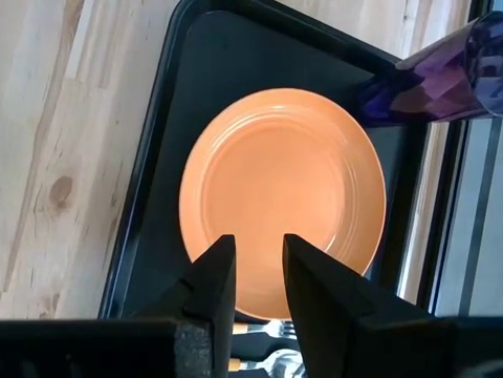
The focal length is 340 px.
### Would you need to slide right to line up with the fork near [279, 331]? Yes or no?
Yes

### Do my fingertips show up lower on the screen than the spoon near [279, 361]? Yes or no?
No

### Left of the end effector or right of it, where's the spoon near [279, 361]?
right

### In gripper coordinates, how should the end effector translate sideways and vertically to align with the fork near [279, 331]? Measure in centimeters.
right: 4.6 / down: 24.1

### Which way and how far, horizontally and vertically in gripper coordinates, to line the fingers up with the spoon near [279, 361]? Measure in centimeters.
right: 4.5 / down: 26.9

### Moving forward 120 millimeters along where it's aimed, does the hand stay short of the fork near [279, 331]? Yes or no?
Yes

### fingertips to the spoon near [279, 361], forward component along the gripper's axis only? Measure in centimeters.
20.2

